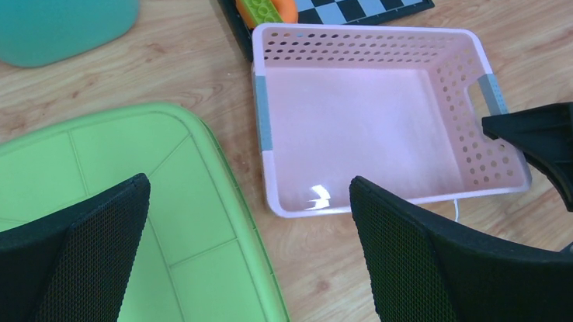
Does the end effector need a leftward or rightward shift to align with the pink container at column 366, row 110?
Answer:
right
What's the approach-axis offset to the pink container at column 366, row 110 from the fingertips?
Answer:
approx. 9.6 in
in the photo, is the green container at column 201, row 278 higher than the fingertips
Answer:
no
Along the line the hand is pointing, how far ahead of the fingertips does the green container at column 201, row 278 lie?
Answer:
approx. 0.4 in
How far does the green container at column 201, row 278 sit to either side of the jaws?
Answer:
left: 1.6 in
